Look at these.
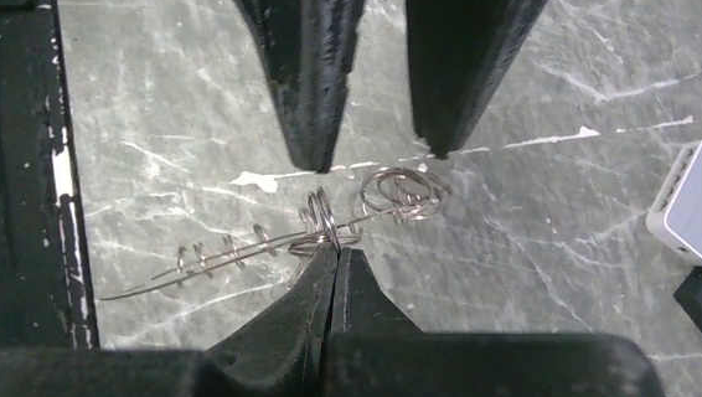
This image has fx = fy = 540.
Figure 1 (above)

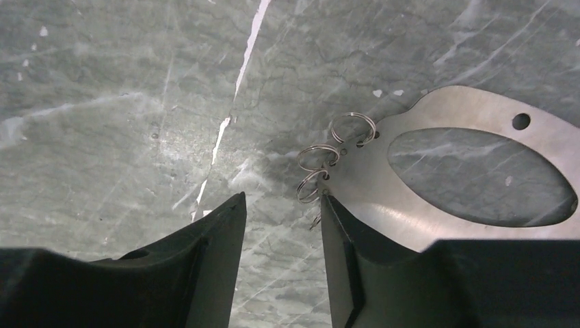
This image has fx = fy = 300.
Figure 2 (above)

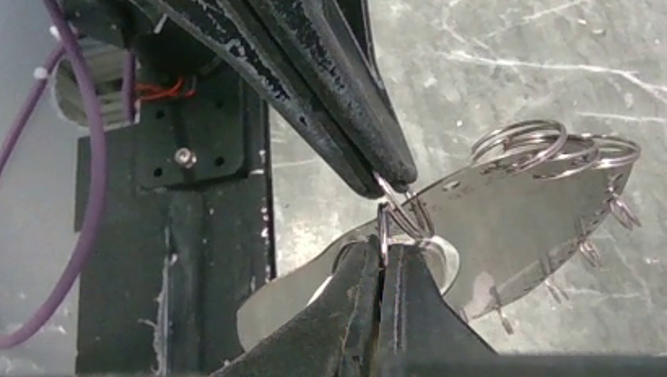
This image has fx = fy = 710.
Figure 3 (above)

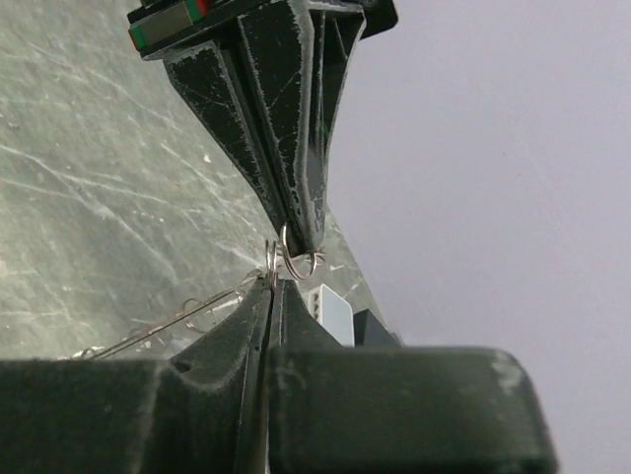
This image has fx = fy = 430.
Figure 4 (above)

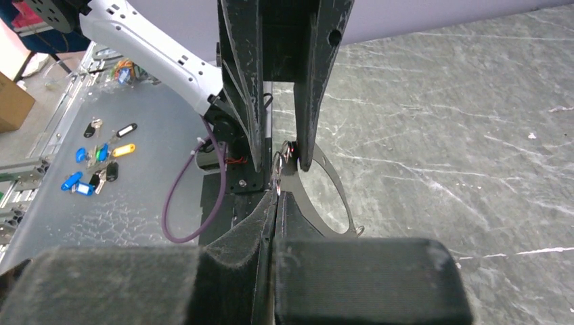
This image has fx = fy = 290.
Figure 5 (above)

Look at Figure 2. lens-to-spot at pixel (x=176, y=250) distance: 8 cm
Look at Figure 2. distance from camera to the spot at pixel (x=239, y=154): 17 cm
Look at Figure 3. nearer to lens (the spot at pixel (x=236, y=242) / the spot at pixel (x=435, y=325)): The spot at pixel (x=435, y=325)
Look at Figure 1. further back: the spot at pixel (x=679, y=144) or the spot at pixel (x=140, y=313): The spot at pixel (x=679, y=144)
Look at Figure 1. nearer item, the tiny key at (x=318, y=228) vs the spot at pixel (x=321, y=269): The spot at pixel (x=321, y=269)
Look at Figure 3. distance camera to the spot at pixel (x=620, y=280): 36 cm
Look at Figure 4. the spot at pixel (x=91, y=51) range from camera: 44 cm
